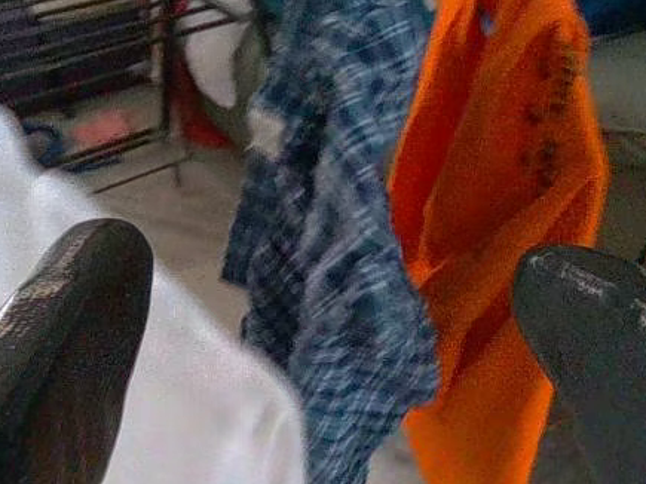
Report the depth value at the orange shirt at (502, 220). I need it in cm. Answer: Approx. 51.7 cm.
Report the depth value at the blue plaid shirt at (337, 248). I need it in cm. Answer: Approx. 36.5 cm.
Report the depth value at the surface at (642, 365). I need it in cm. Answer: Approx. 7.2 cm.
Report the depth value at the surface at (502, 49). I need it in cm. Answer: Approx. 47.0 cm.
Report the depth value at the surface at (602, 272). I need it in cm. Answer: Approx. 8.4 cm.
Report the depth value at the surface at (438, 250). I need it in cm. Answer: Approx. 57.1 cm.
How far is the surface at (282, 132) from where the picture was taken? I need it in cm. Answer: Approx. 41.0 cm.
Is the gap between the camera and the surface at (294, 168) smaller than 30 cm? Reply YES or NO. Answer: NO.
